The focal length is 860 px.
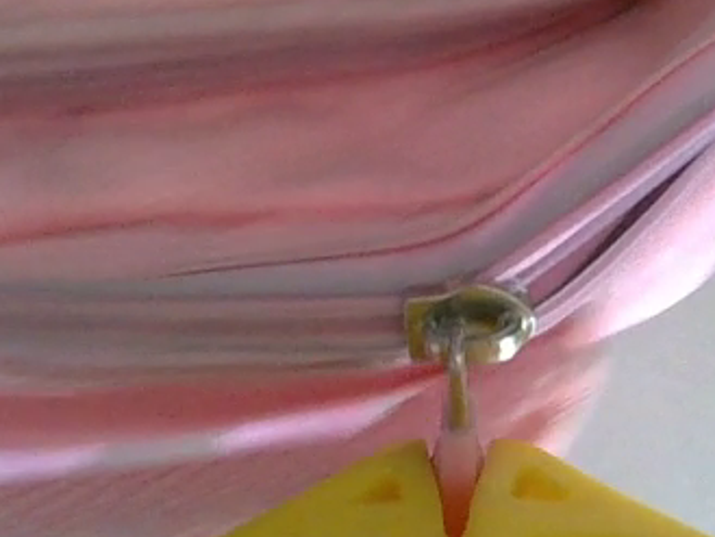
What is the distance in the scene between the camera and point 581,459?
203mm

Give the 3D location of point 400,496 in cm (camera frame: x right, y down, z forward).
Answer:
(0.4, 2.1, 8.2)

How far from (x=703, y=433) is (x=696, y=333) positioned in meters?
0.024

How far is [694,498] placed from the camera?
0.204m

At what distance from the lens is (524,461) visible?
0.088 meters

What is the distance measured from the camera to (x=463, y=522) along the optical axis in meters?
0.076

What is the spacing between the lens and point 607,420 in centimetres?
20.4

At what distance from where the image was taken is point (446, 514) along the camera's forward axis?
0.078 metres

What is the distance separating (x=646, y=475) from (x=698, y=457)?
14 mm

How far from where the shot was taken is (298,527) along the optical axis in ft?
0.254

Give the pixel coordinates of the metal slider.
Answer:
(470, 320)

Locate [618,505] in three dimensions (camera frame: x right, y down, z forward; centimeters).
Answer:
(2.3, 2.1, 7.7)

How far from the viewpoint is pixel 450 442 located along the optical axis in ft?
0.293

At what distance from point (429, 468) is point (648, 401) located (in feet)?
0.442
